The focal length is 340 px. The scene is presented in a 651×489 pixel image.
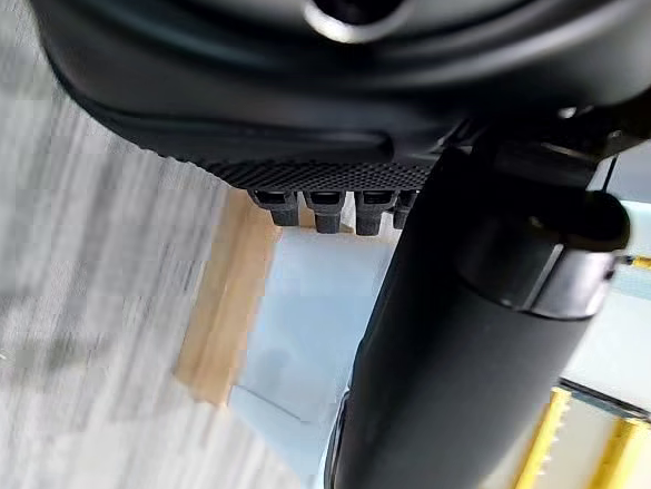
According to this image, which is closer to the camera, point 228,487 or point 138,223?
point 138,223

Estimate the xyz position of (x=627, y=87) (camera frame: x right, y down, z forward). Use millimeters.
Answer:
(44, -23, 46)

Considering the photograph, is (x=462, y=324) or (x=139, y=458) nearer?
(x=462, y=324)

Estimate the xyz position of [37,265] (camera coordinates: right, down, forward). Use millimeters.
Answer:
(-443, 34, 558)

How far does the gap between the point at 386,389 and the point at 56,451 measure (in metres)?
0.84

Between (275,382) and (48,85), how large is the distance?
61.3 cm

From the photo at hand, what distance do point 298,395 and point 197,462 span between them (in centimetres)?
53.0

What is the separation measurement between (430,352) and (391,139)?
0.139ft

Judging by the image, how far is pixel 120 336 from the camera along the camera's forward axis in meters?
0.68

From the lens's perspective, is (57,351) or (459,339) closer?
(459,339)

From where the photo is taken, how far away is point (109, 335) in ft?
2.19

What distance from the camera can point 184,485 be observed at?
93.9cm

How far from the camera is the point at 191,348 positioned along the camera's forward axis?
81.9 cm

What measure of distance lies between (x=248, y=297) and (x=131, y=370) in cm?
26.6

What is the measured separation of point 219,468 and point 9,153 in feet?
3.24

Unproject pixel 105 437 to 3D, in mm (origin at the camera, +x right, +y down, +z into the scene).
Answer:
(-446, 393, 712)

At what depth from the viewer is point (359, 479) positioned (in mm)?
84

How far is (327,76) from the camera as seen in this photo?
0.05 metres

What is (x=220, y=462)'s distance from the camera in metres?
1.04

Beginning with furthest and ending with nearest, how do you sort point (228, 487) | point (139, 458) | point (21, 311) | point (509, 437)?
1. point (228, 487)
2. point (139, 458)
3. point (21, 311)
4. point (509, 437)

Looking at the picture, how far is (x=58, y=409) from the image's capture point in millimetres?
630

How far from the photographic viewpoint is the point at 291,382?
0.68 metres

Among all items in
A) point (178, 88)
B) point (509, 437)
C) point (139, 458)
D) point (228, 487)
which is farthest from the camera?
point (228, 487)
